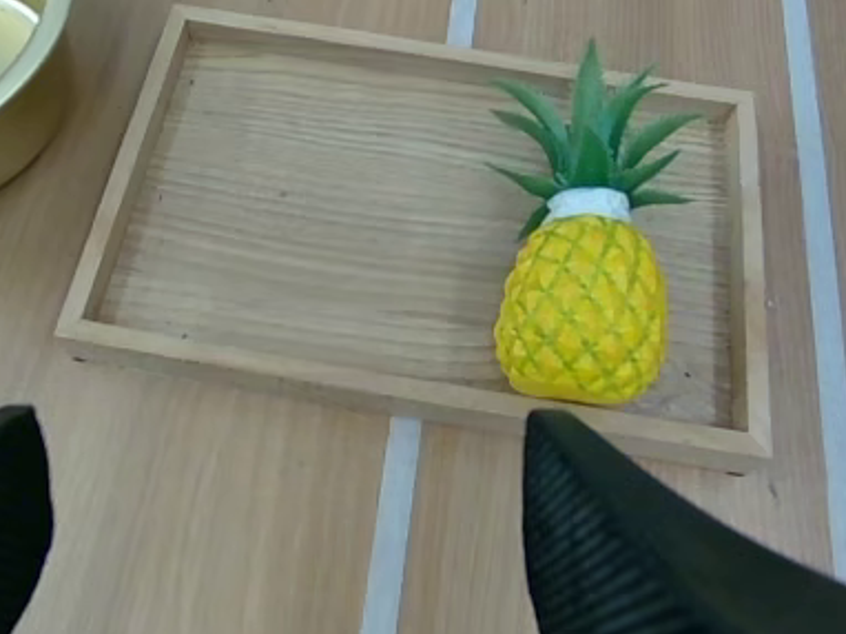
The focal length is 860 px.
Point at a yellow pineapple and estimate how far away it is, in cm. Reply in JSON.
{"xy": [581, 331], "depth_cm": 27.6}
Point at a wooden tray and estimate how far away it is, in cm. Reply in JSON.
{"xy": [304, 231], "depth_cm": 35.1}
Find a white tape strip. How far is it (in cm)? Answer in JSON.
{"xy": [831, 364], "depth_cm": 33.9}
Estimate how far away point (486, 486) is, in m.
0.31
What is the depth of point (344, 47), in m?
0.38
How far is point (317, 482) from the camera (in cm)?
31.4
